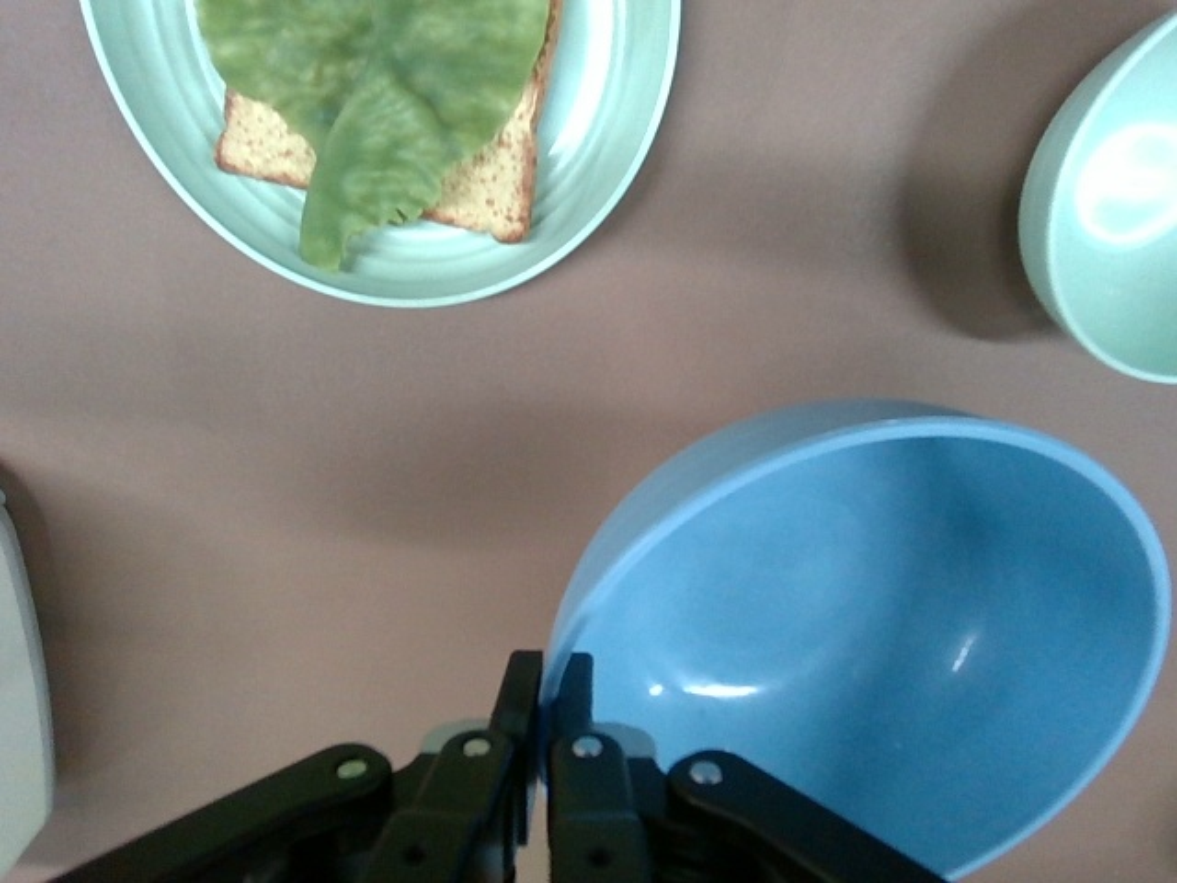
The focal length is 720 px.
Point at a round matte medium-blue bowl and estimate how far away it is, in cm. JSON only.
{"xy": [896, 602], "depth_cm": 19.3}
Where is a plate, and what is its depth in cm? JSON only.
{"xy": [618, 45], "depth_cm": 25.7}
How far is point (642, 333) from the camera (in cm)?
31.1
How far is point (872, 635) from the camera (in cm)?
19.7
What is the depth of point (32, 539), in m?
0.346
